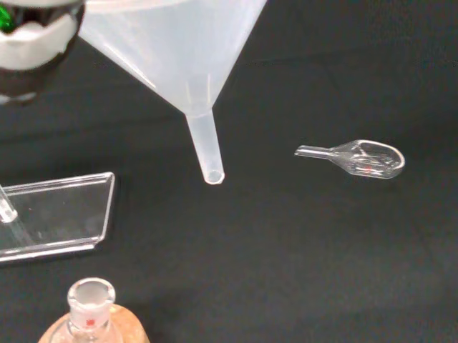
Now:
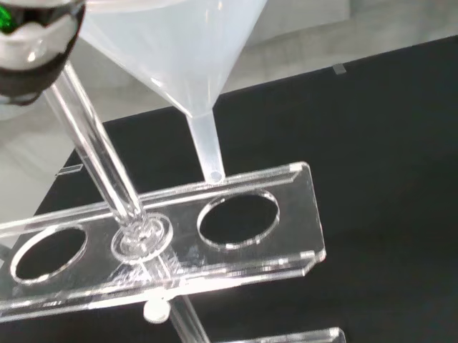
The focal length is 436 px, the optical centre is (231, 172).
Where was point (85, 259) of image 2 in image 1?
out of view
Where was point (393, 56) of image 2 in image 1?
out of view
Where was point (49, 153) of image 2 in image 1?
out of view
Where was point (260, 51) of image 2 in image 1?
out of view
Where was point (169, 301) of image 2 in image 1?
out of view
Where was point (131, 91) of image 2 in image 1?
out of view
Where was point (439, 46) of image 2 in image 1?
out of view
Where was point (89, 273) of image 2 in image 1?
out of view
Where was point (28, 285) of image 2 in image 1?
out of view
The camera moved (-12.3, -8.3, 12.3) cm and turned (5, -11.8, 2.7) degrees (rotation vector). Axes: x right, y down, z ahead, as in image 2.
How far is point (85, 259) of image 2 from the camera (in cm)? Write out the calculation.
Same point in image 1: out of view, so can't triangulate
Depth ≈ 24.5 cm
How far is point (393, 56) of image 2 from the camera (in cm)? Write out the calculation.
Same point in image 1: out of view, so can't triangulate
Depth ≈ 76.5 cm
